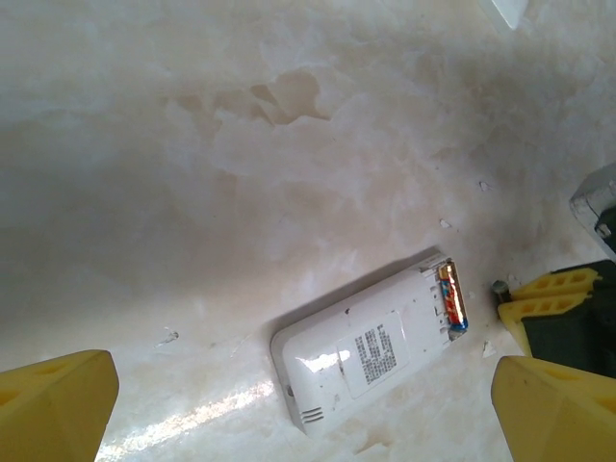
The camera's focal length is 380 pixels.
What's the depth to pixel (309, 240)? Answer in a sentence.
It's roughly 7.7 inches from the lens.
How much distance lies between pixel (457, 443) and pixel (51, 384), point to point? Answer in a sentence.
It comes to 10.0 inches.
For the log: distance between pixel (381, 256) and pixel (35, 278)? Tell me briefly.
Approximately 6.5 inches.
